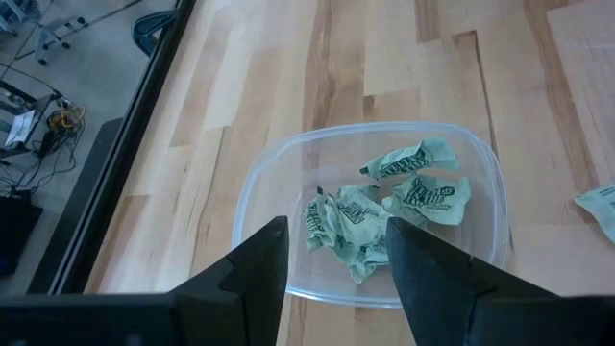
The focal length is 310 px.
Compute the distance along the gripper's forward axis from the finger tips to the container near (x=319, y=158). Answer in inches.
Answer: 5.4
